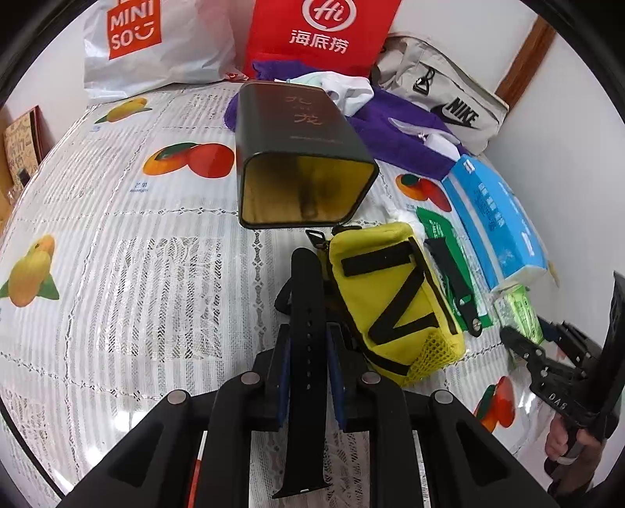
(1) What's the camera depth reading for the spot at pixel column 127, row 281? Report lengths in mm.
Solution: 114
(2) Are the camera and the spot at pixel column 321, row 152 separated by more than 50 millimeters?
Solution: yes
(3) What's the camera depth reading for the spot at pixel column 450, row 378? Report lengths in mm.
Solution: 138
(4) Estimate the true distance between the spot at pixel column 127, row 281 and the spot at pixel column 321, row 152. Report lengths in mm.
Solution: 134
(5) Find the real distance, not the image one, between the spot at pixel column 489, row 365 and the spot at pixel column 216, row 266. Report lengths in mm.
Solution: 227
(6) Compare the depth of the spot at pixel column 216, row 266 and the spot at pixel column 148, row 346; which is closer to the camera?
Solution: spot at pixel column 148, row 346
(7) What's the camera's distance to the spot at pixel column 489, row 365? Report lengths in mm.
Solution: 152
